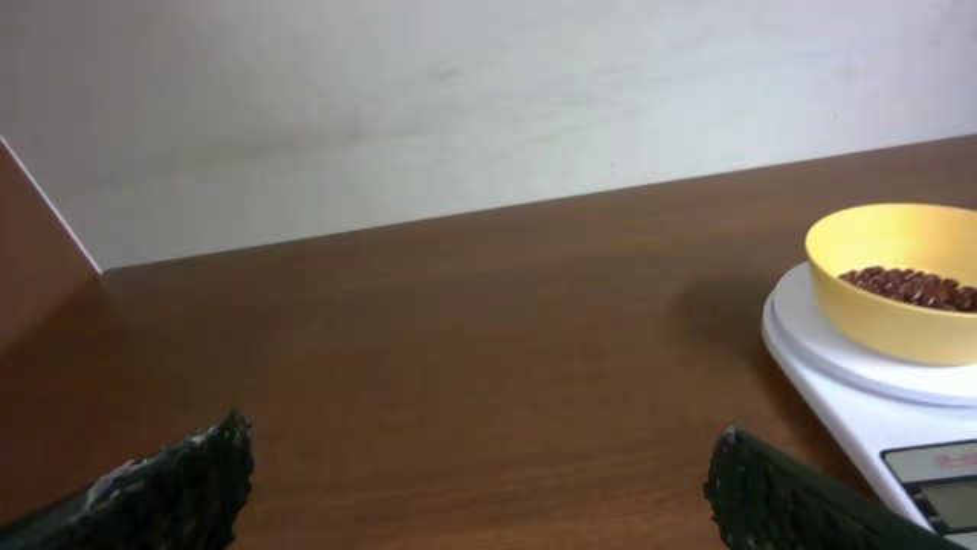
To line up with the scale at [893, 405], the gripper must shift right.
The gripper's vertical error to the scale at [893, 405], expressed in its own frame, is 11.1 centimetres down.
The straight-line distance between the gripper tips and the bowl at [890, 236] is 36.4 centimetres.
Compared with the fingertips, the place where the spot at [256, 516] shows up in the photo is lower.
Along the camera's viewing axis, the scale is 27.1 centimetres out.
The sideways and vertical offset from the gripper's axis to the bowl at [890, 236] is 27.0 centimetres right and 4.9 centimetres down.
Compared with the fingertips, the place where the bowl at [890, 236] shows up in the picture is higher.
